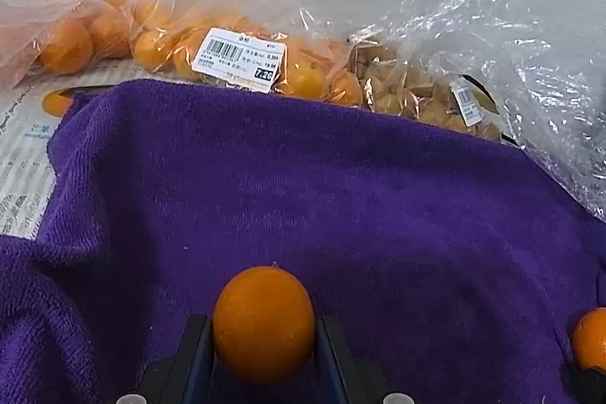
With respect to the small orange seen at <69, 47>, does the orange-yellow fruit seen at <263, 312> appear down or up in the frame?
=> down
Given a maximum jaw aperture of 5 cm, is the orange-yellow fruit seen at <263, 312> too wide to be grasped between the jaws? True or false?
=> false
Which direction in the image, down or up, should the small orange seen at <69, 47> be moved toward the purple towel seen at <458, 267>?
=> down
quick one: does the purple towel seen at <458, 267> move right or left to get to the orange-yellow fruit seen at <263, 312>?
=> left
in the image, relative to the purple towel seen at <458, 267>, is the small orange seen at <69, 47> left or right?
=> left
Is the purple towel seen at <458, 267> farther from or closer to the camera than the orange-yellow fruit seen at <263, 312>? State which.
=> farther
